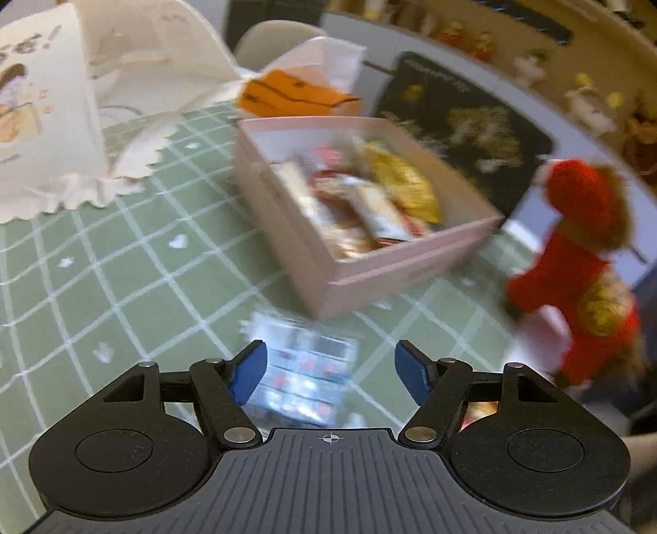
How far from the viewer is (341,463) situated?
2.08 inches

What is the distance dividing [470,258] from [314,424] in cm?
23.3

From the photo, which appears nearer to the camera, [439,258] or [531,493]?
[531,493]

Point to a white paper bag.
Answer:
[49, 123]

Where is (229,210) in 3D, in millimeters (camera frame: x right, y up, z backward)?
(-92, 56, -273)

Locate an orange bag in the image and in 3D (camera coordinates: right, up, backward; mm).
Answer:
(295,94), at (-43, 232, -354)

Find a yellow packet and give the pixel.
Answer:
[404,185]

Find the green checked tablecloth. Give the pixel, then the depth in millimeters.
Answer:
(123,267), 205 millimeters

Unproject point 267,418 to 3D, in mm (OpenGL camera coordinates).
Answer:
(-36, -87, -165)

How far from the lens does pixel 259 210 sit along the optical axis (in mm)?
258

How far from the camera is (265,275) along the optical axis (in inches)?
9.25

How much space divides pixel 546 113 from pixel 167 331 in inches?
45.42

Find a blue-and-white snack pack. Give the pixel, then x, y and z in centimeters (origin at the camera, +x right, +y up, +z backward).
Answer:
(302, 371), at (-1.6, -6.1, -18.0)

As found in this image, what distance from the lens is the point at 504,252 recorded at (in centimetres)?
34.3

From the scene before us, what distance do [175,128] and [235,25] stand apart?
1668mm

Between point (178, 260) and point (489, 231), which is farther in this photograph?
point (489, 231)

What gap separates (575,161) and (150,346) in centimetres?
38.0

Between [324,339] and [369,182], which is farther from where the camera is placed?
[369,182]

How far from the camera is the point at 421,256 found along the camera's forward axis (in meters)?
0.220

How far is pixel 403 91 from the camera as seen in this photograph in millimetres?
345

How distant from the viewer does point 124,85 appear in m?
0.453

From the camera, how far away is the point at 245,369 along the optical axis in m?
0.111
